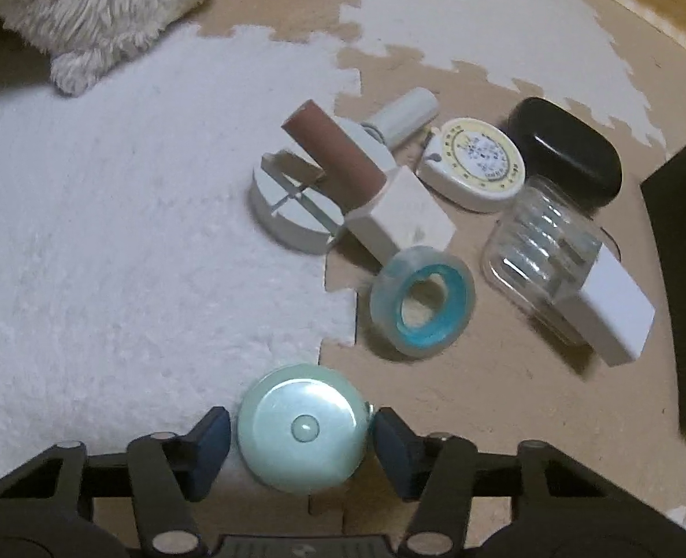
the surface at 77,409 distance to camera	6 inches.
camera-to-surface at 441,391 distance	7 inches.
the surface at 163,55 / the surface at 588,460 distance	13 inches.
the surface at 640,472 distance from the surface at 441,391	6 inches.
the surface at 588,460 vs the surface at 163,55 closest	The surface at 588,460.
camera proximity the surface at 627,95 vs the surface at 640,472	The surface at 640,472.
